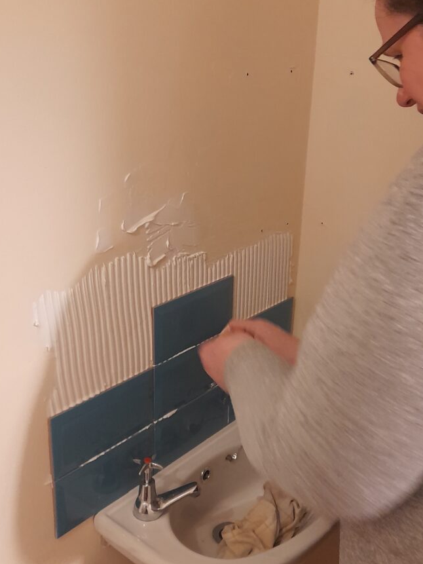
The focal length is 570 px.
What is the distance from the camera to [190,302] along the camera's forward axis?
1072 millimetres

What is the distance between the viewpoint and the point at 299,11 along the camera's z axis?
1135 mm

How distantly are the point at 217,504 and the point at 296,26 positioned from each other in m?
1.00

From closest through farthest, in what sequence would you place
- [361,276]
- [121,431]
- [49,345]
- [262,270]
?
1. [361,276]
2. [49,345]
3. [121,431]
4. [262,270]

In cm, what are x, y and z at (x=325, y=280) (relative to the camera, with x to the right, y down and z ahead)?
(27, 0, 132)

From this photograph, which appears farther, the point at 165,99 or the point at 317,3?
the point at 317,3

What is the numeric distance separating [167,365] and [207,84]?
1.67 ft

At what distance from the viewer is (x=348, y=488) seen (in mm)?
510

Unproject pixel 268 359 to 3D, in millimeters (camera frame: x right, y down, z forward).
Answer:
(66, 89, 654)

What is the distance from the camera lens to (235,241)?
1148 mm

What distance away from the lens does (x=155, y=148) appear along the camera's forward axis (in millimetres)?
928

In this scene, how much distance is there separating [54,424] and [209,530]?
471mm

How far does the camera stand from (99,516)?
990mm

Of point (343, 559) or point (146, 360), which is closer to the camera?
point (343, 559)

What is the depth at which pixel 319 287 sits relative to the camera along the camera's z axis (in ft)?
4.39

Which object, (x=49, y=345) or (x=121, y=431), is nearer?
(x=49, y=345)

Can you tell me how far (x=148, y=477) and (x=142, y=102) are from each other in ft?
2.09

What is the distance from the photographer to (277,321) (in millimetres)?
1336

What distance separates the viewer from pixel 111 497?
102cm

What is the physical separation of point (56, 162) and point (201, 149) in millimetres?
304

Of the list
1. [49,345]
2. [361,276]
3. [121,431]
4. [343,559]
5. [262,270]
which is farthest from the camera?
[262,270]

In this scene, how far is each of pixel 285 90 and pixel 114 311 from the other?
586mm

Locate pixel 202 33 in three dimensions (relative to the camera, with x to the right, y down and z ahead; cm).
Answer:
(-2, -41, 95)
